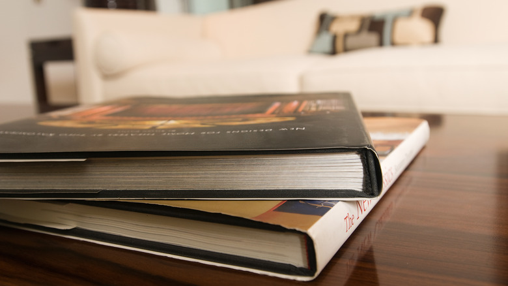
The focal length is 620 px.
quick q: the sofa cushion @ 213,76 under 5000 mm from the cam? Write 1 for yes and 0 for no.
1
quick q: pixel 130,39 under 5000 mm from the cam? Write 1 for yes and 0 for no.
1
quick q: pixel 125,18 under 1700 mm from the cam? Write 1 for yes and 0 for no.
0
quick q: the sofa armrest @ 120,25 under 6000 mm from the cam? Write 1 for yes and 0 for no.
1
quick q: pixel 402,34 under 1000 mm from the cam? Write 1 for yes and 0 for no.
0
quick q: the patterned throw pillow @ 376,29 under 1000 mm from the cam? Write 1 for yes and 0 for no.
0
